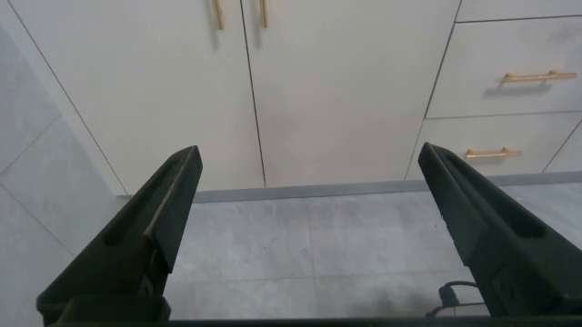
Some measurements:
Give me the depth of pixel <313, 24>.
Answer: Looks like 57.0 cm.
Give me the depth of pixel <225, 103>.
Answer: Looks like 68.2 cm.
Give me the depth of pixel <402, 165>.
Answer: Looks like 85.4 cm.
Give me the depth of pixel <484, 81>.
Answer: Looks like 67.5 cm.
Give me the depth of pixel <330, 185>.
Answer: Looks like 96.7 cm.
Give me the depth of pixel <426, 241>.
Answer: Looks like 86.9 cm.
